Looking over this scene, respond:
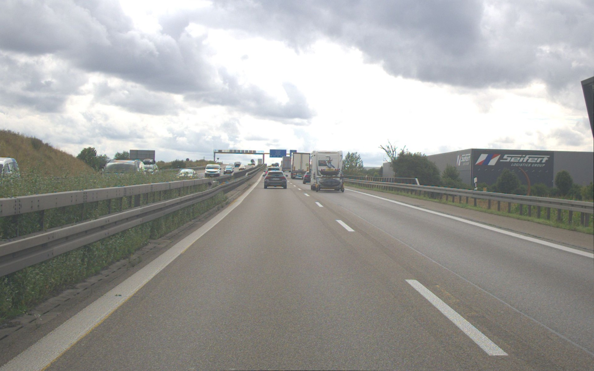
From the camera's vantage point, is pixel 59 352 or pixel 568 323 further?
pixel 568 323

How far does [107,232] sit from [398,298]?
16.8 ft

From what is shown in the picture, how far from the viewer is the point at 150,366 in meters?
8.35

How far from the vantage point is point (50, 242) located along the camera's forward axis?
11817mm

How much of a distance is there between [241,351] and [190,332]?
1202 millimetres

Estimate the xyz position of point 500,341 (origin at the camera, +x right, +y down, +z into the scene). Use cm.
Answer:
(185, 143, 957)

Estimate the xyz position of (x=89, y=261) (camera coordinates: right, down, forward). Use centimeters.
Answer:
(-278, 107, 1430)

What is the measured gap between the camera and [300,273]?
15734 millimetres

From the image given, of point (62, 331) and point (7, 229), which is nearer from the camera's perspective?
point (62, 331)

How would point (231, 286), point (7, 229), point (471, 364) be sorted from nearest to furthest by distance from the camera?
point (471, 364) → point (7, 229) → point (231, 286)

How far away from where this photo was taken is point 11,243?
10.6m

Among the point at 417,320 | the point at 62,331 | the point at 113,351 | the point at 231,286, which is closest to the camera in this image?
the point at 113,351

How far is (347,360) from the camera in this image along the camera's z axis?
8.54m

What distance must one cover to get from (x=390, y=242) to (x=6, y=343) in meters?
14.0

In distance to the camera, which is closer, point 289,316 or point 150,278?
point 289,316

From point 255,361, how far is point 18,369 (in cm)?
183

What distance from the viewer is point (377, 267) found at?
16636 millimetres

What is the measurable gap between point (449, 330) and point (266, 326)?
1.77 metres

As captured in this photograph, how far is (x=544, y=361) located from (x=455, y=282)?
6.04m

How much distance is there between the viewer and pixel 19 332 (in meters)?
9.99

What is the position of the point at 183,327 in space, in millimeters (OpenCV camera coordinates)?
(-1077, 1403, 10251)

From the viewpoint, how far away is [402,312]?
11.5m

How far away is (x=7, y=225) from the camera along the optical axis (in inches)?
462
